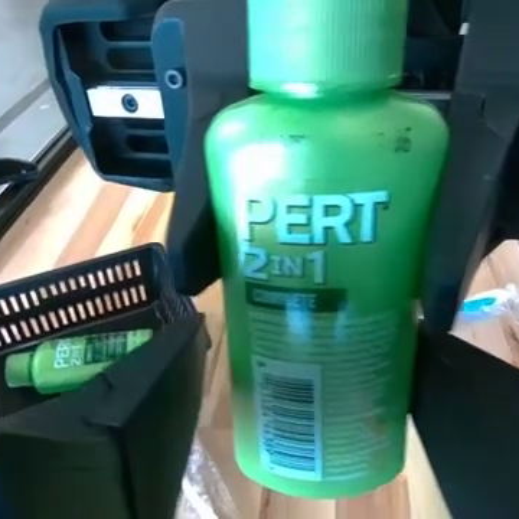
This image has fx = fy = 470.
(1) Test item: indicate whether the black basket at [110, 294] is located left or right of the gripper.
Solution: left
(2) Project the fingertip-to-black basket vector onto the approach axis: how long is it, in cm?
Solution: 23.7 cm
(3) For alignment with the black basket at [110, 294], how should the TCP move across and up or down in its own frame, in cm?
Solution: 12.8 cm to the left / 9.1 cm down
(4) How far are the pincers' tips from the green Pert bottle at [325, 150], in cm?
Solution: 5.3 cm
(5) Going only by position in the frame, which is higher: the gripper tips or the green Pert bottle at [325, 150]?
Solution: the green Pert bottle at [325, 150]
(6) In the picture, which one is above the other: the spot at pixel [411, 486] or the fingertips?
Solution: the fingertips
